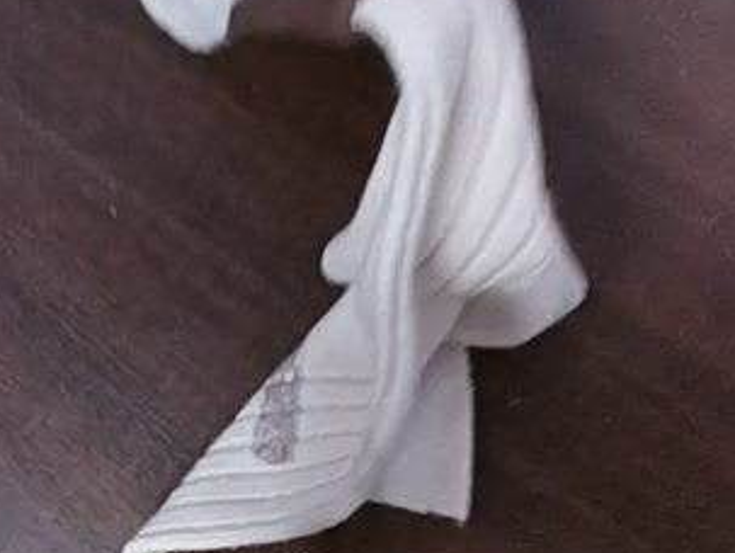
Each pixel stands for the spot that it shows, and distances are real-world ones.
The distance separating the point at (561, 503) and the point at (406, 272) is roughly 7.7cm.
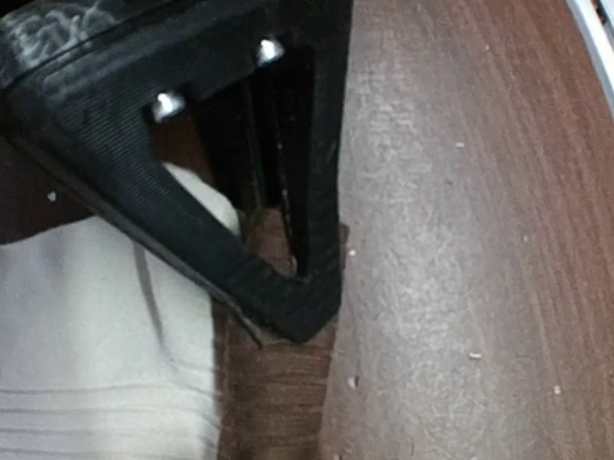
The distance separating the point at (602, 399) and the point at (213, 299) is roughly 13.2cm.
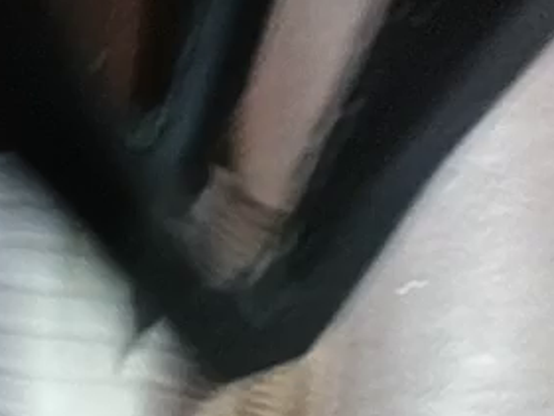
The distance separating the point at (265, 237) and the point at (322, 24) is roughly 3.7cm.
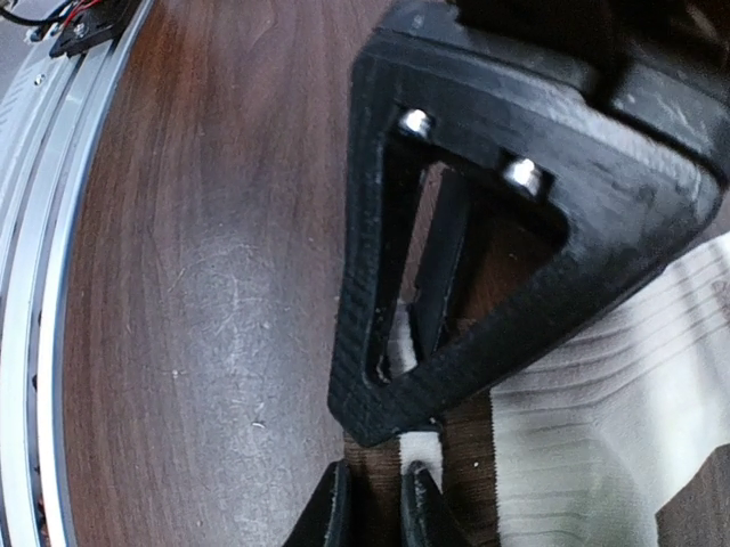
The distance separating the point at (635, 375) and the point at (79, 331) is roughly 20.3cm.
